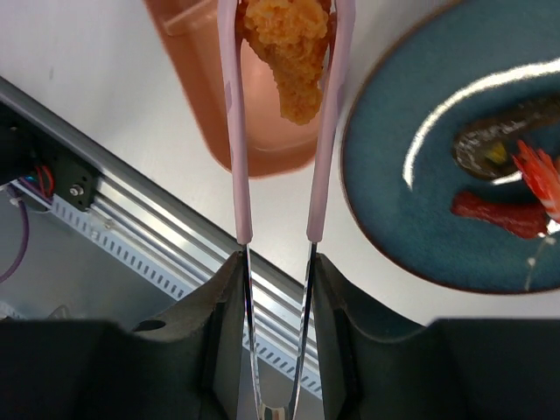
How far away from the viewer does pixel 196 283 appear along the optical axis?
1.390ft

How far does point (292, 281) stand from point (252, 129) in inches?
6.67

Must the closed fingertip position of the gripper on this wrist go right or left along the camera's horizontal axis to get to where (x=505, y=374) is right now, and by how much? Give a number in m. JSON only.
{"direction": "right", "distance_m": 0.022}

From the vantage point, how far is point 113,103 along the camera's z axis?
13.12 inches

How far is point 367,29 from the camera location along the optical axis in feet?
0.76

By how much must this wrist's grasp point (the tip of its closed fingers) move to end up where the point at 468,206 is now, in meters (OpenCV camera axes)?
(0.136, -0.024, 0.097)

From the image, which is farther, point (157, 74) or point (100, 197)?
point (100, 197)

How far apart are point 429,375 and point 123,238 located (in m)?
0.45

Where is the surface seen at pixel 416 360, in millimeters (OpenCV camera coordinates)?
(12, 14, 32)

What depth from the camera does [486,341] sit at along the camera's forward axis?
3.3 cm

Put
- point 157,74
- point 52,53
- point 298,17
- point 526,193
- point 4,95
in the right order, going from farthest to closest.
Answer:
1. point 4,95
2. point 52,53
3. point 157,74
4. point 526,193
5. point 298,17

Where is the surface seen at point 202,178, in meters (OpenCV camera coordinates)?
(-0.081, -0.036, 0.343)

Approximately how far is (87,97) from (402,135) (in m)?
0.30

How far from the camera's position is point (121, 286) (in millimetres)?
485

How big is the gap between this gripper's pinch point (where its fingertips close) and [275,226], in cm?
19.5

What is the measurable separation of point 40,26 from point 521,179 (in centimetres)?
43.0

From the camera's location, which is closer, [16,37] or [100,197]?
[16,37]

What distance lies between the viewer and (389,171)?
262 mm

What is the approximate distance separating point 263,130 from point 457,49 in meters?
0.15

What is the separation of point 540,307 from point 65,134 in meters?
0.50

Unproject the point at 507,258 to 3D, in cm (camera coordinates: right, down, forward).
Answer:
(17.3, 3.5, 26.2)

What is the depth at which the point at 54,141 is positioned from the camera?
1.243 feet

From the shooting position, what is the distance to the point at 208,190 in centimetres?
34.9

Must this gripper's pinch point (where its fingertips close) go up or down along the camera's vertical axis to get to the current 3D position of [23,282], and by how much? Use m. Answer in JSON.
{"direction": "down", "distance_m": 0.097}

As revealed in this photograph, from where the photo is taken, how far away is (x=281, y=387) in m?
0.48

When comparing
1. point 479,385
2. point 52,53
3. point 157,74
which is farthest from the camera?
point 52,53
